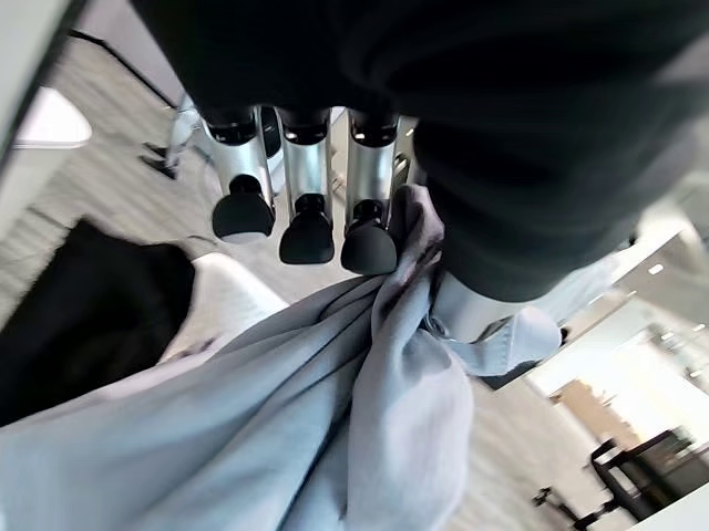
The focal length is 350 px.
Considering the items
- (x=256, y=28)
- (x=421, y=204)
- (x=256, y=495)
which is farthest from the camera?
(x=421, y=204)

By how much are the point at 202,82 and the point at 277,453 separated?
0.092 metres

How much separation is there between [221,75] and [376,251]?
67 millimetres

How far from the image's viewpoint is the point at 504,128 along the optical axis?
57 millimetres

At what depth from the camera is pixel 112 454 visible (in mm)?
117

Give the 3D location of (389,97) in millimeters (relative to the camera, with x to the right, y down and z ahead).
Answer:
(5, -35, 64)

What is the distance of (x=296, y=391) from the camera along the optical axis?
10.2 centimetres

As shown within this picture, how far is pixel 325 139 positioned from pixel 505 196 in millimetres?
67

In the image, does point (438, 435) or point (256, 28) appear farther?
point (438, 435)

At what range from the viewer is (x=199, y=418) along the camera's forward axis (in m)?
0.109

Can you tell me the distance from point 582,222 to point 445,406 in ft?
0.217

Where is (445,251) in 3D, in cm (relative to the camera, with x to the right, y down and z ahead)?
(2.4, -1.0, 9.8)

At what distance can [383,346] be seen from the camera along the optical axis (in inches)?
4.02

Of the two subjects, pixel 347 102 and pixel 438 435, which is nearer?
pixel 347 102

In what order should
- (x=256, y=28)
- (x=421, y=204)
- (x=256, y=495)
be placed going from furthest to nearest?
1. (x=421, y=204)
2. (x=256, y=495)
3. (x=256, y=28)

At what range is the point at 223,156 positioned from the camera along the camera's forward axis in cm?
11.1

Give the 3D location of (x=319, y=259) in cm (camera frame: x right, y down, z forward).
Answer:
(-1.6, -1.0, 13.1)

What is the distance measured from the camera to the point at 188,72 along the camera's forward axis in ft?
0.234

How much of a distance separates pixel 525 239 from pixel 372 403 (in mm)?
56

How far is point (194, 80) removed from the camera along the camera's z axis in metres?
0.073

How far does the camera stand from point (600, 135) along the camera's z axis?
0.174 feet

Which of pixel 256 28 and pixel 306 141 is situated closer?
pixel 256 28

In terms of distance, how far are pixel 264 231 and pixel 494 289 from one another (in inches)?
3.00
